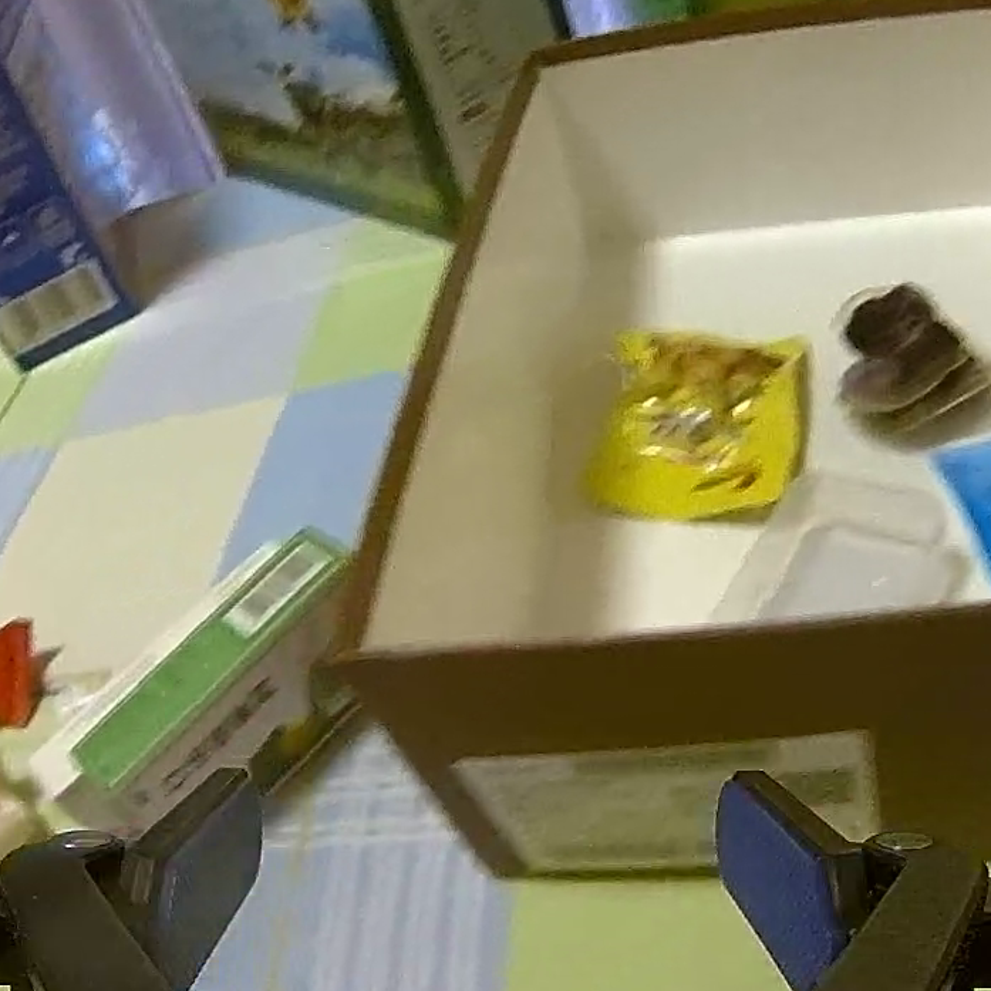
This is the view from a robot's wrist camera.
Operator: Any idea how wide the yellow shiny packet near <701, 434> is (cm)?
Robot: 7.9 centimeters
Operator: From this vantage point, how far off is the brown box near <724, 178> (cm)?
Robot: 49.1 centimeters
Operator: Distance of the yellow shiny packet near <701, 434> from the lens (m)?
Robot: 0.404 meters
